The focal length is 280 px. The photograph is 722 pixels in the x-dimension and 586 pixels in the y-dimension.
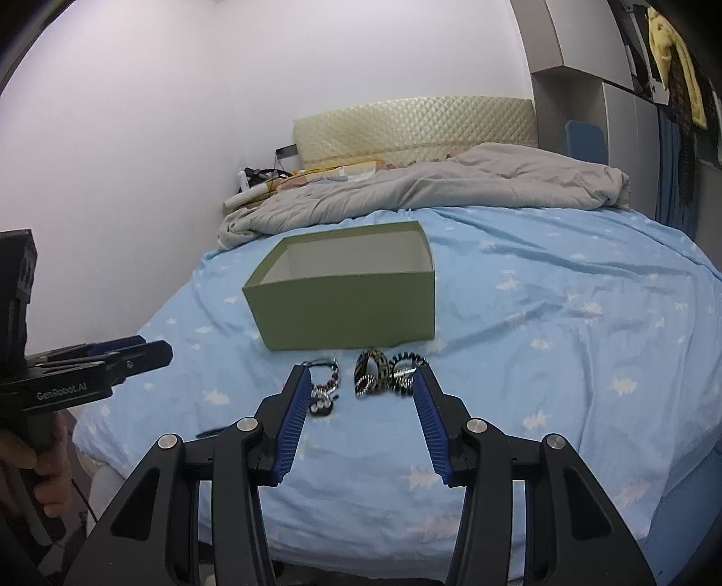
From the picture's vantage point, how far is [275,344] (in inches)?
15.03

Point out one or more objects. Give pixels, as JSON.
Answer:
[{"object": "black coil bracelet", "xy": [406, 372]}]

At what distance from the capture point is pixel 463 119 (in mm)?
1497

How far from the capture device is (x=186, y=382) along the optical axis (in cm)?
35.3

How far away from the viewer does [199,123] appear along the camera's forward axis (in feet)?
4.09

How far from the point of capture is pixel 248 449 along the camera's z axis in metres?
0.07

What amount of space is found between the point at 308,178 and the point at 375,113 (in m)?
0.68

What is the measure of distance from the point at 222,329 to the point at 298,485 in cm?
34.1

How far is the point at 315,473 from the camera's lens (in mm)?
222

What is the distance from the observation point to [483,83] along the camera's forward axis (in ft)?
4.52

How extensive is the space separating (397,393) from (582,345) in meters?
0.25

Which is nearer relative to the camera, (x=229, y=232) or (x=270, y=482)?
(x=270, y=482)

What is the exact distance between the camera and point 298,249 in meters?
0.49

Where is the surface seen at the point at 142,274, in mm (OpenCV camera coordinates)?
(-961, -122, 955)

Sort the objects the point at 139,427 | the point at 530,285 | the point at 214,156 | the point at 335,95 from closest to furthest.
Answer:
the point at 139,427, the point at 530,285, the point at 214,156, the point at 335,95

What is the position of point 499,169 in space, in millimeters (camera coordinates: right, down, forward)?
(624, -582, 1009)

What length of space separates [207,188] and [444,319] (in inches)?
64.02
